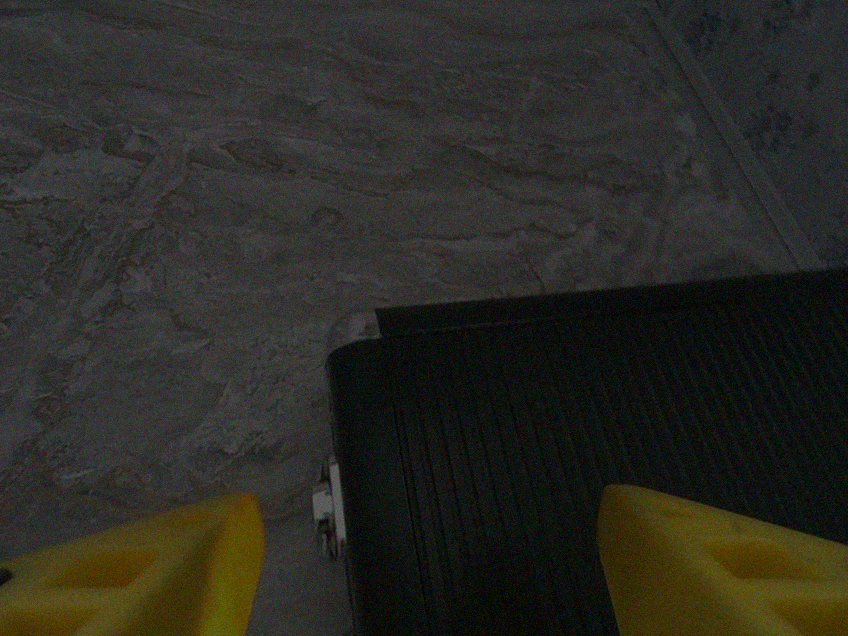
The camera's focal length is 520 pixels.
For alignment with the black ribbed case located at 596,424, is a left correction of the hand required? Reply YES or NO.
NO
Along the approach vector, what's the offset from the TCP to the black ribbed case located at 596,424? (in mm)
46
